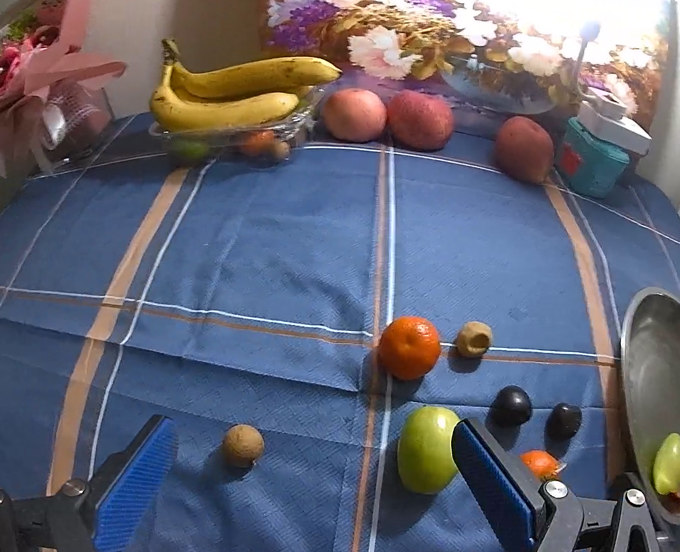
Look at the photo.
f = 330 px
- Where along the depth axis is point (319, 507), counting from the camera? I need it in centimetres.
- 15.4 centimetres
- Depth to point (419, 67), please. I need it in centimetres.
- 34.4 centimetres
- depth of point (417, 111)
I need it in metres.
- 0.326 metres
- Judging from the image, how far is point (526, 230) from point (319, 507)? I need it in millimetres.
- 295 millimetres
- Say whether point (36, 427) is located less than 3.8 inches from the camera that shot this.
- No
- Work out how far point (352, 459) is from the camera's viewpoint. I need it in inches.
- 6.8 inches
